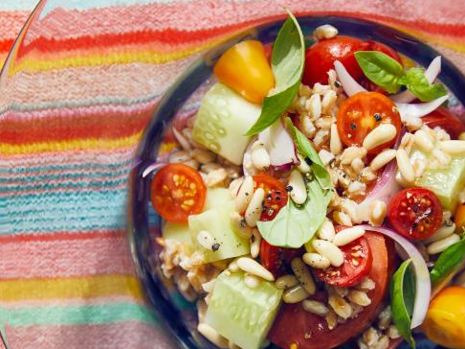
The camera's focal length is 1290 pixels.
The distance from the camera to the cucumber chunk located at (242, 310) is 18.2 in.
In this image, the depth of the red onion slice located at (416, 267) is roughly 18.3 in.
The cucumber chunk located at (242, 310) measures 1.1 in across.
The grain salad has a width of 5.3 in.
